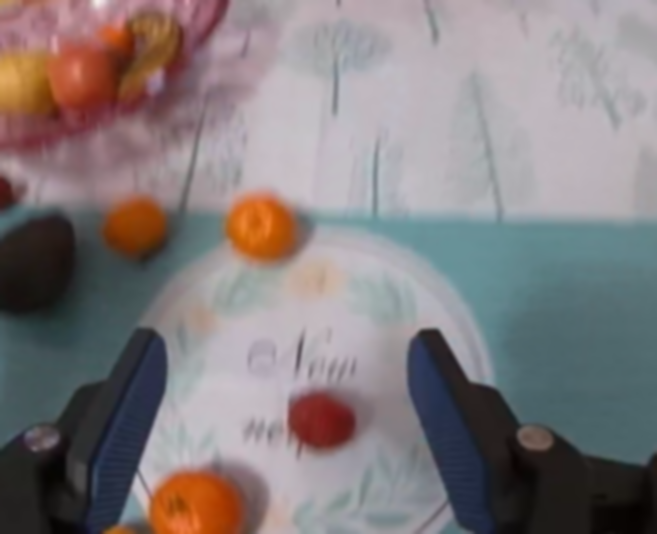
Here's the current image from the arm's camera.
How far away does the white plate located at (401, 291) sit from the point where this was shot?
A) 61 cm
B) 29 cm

B)

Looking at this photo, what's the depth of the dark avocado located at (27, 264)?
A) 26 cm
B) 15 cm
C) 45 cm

A)

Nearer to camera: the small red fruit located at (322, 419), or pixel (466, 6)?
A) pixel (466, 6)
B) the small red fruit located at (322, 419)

B)

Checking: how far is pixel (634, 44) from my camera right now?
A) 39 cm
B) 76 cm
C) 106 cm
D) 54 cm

A)

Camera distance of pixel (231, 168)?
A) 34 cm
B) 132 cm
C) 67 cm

A)

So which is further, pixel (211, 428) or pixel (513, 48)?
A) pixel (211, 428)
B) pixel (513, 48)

B)

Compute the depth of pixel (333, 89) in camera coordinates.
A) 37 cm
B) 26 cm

A)

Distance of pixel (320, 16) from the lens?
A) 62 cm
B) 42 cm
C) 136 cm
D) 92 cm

B)

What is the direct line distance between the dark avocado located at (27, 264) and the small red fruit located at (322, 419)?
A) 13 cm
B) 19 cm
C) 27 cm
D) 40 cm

B)

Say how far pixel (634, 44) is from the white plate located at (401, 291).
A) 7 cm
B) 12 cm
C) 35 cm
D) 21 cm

C)

